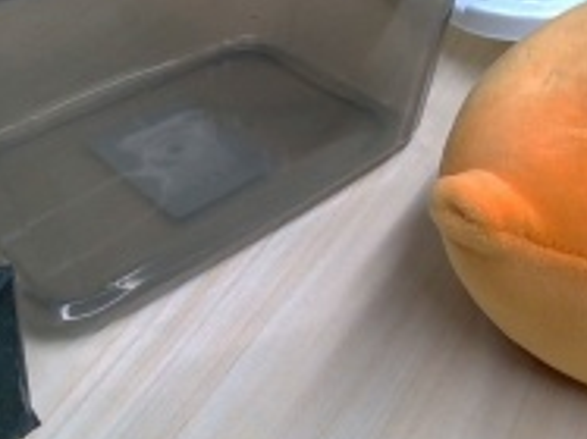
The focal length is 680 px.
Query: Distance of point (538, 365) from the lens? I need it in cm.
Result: 21.4 cm
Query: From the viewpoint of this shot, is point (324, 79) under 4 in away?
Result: nope
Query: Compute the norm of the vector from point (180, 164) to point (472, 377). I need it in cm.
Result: 11.1 cm
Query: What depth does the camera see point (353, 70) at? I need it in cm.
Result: 23.8 cm
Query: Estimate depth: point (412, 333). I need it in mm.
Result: 224 mm
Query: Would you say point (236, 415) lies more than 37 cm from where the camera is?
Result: nope
